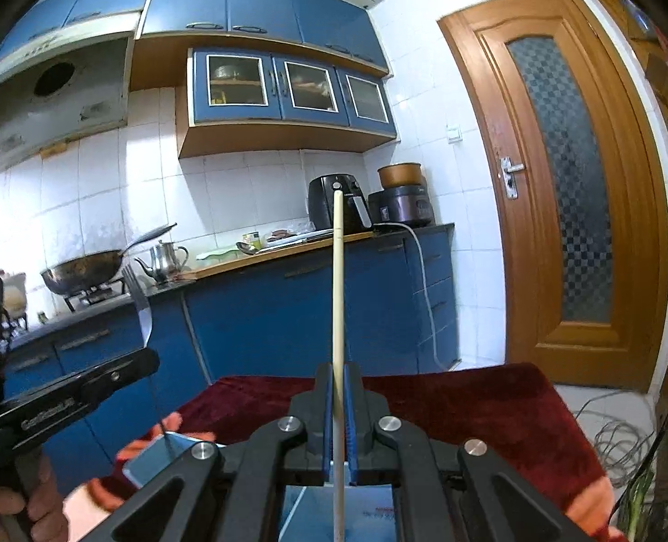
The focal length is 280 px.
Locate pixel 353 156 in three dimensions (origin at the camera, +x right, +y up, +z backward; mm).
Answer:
(120, 719, -1642)

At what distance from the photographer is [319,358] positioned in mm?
862

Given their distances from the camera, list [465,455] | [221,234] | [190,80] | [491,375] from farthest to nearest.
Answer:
[221,234], [190,80], [491,375], [465,455]

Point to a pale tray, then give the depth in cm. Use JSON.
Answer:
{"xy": [370, 529], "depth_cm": 12.7}

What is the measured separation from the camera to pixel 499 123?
93.1cm

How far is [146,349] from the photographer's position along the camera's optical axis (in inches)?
6.04

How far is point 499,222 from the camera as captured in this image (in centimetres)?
110.3

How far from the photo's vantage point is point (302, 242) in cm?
92.2

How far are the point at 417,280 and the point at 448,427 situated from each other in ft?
3.136

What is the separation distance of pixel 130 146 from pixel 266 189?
70.5 cm

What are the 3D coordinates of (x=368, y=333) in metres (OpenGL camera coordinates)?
(0.127, -0.226, -0.997)

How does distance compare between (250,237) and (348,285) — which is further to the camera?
(250,237)

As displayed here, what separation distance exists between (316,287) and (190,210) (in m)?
0.685

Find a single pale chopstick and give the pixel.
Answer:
(339, 301)

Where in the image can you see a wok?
(82, 269)

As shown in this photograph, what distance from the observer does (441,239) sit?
131.0cm

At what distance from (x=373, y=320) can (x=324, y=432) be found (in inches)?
37.81

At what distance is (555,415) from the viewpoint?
0.209 metres

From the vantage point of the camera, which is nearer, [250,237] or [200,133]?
[200,133]

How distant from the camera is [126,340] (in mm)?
518
